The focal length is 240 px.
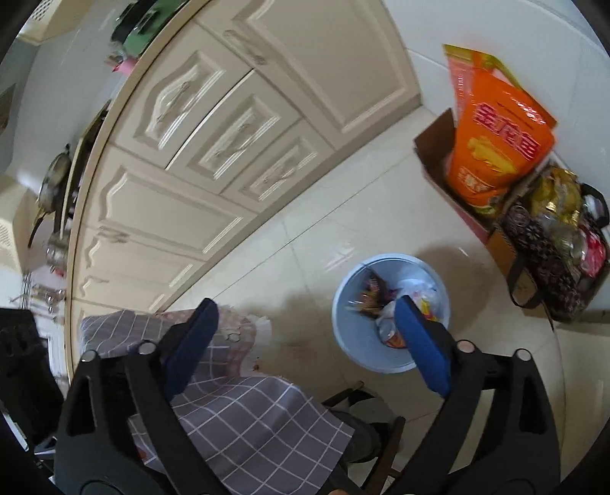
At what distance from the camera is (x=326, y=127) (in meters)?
0.730

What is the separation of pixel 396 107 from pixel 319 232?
0.562 metres

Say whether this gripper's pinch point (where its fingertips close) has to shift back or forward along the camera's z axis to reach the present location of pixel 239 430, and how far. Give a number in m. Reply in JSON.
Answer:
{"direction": "forward", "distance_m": 0.063}

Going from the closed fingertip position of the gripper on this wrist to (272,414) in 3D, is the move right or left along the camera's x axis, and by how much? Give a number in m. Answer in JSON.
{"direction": "left", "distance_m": 0.044}

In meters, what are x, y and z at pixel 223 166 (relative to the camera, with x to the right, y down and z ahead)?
(-0.270, -0.223, 0.714)

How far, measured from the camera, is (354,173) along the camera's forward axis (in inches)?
34.42

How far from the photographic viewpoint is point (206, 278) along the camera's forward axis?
1.216 meters

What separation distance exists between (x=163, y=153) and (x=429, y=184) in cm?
84.5

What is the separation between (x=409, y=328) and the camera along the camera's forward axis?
0.308ft

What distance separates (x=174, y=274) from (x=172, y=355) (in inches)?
49.12

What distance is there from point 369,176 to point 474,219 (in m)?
0.470

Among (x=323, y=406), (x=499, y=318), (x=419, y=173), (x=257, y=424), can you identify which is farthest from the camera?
(x=419, y=173)

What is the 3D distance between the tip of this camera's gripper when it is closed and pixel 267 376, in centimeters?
23.6

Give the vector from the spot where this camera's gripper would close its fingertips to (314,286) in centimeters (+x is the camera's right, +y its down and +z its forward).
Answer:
(2.6, 15.0, 71.3)

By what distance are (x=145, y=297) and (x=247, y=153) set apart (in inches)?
45.44

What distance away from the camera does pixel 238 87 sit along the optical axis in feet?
1.679

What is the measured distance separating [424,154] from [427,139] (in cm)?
4.9

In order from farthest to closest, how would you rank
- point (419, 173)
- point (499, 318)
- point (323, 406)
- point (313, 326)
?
point (313, 326), point (419, 173), point (499, 318), point (323, 406)

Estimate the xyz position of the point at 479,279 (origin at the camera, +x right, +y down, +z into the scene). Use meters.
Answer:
(0.500, 0.128, 0.538)

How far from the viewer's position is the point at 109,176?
0.534 metres

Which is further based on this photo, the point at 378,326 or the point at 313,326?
the point at 313,326

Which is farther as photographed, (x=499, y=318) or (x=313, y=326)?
(x=313, y=326)

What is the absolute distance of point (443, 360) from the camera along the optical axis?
64 mm

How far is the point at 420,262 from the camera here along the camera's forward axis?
0.416 m

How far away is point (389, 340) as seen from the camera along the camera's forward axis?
1.830 feet

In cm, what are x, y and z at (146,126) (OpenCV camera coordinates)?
(-43.9, -29.7, 48.4)
